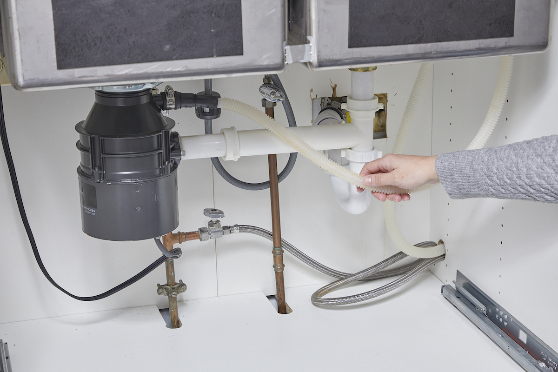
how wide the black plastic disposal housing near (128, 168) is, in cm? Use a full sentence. The real width of the black plastic disposal housing near (128, 168) is roughly 16.7 cm.
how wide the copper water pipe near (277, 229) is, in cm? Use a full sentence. The real width of the copper water pipe near (277, 229) is roughly 1.5 cm.
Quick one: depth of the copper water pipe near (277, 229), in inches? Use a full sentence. The copper water pipe near (277, 229) sits 67.6 in from the camera.
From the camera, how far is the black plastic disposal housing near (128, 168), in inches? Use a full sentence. The distance between the lens and the black plastic disposal housing near (128, 168) is 51.6 in.
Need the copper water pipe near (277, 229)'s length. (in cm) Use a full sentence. At its longest, the copper water pipe near (277, 229) measures roughly 45.2 cm.
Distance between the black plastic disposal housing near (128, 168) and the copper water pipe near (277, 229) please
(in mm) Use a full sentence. The straight-line distance between the black plastic disposal housing near (128, 168) and the copper water pipe near (277, 229) is 492 mm.
